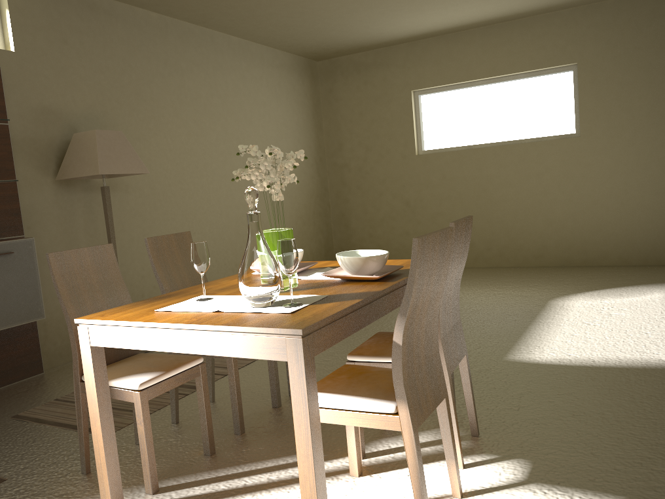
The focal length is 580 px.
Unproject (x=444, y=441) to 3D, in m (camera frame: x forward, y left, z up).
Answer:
(2.16, -0.42, -0.71)

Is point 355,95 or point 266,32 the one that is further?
point 355,95

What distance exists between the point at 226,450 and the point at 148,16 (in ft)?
14.2

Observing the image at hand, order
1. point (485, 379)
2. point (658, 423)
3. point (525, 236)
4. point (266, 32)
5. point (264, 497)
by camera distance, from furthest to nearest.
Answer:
point (525, 236) > point (266, 32) > point (485, 379) > point (658, 423) > point (264, 497)

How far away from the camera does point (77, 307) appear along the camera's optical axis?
2582mm

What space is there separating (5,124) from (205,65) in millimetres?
2447

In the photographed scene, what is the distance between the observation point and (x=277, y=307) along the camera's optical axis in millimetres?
2028

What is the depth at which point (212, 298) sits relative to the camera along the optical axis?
2.31m

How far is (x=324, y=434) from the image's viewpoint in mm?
2839

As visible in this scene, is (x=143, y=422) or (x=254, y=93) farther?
(x=254, y=93)

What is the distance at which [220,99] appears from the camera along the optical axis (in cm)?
635

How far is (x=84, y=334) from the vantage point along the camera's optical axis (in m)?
2.16

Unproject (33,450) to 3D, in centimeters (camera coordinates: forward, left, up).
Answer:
(296, 152, -102)

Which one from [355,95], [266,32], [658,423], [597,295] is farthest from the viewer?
[355,95]

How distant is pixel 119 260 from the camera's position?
507 centimetres

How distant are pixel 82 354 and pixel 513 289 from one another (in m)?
4.73

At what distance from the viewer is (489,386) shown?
10.8ft

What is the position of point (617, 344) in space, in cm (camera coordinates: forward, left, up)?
(385, -189, -63)

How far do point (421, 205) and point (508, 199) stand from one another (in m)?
1.15

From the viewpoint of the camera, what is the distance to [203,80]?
6.10 metres

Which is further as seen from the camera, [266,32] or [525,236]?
[525,236]

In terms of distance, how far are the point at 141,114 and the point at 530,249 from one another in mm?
4772

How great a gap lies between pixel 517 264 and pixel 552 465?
17.1 feet
